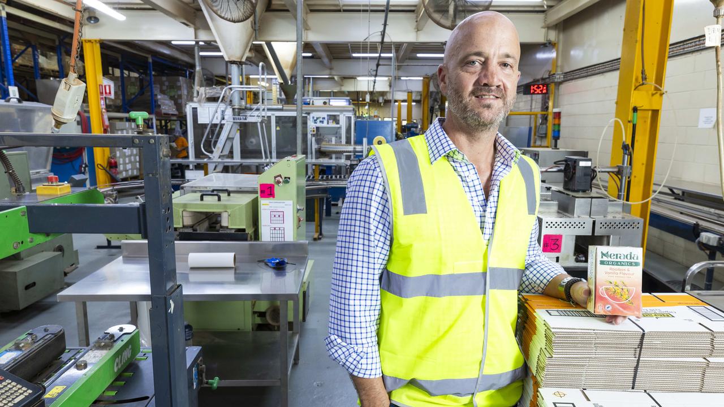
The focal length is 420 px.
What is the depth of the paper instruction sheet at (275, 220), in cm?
258.2
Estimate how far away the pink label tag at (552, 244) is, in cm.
233.2
